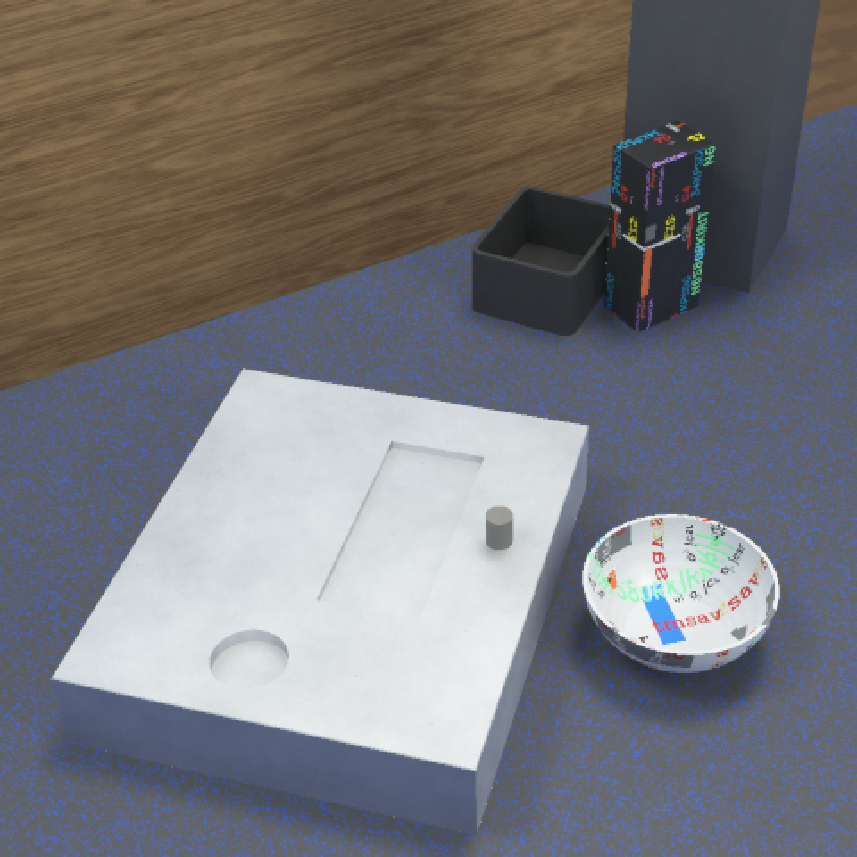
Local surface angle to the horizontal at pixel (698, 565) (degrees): 53
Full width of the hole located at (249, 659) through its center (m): 0.032
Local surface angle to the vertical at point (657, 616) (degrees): 90
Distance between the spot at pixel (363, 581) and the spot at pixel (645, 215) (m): 0.272
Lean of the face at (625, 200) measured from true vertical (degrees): 0
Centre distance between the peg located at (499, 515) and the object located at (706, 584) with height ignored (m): 0.081
